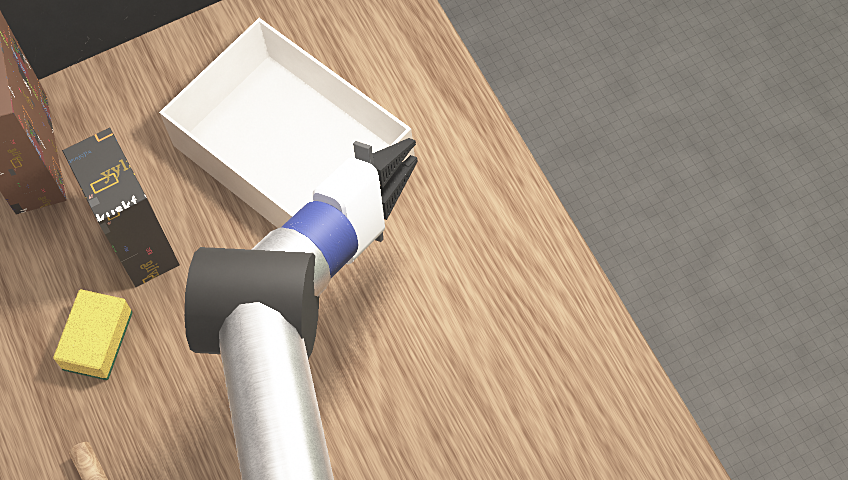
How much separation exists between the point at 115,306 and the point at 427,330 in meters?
0.361

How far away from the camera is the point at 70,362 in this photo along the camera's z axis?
5.496 ft

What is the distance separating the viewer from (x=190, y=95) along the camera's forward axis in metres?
1.788

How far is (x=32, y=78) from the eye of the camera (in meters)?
1.805

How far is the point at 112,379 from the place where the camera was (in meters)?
1.704

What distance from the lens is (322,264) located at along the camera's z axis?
55.05 inches

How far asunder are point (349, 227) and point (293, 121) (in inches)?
17.24

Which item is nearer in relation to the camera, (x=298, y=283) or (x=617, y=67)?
(x=298, y=283)

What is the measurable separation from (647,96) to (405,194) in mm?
1075

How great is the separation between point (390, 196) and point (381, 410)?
0.286m

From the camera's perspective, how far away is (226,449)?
65.30 inches

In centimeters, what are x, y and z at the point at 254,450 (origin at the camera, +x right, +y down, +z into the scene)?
(-14.2, 17.6, 123.4)

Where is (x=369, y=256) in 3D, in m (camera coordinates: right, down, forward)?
(-0.065, 0.020, 1.753)

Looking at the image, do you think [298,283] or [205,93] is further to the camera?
[205,93]

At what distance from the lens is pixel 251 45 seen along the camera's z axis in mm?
1831

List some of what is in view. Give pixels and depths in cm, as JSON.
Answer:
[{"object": "sponge", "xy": [93, 334], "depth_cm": 168.7}, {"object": "box", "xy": [121, 207], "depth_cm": 160.1}]

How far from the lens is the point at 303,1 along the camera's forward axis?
1.918 metres
